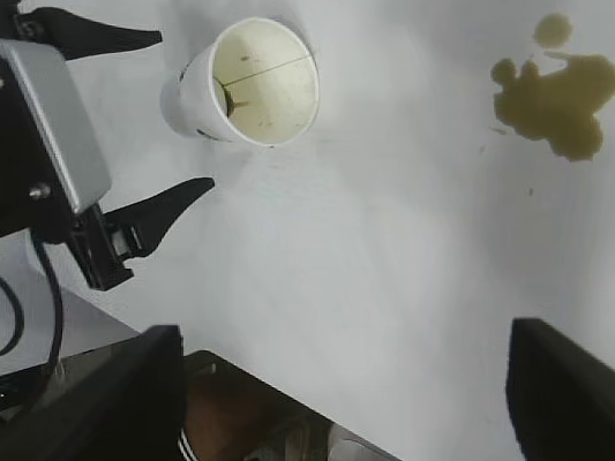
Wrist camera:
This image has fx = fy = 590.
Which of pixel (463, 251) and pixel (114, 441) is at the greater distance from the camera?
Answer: Pixel (463, 251), I'd say.
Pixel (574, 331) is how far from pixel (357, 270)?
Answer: The distance is about 14.4 centimetres.
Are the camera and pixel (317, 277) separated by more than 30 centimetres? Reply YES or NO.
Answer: YES
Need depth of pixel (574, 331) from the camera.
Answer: Depth: 31.1 centimetres.
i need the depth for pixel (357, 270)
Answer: About 40.3 centimetres from the camera.
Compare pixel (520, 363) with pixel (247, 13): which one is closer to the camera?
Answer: Pixel (520, 363) is closer.
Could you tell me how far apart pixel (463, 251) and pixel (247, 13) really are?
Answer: Best guess: 24.9 centimetres.
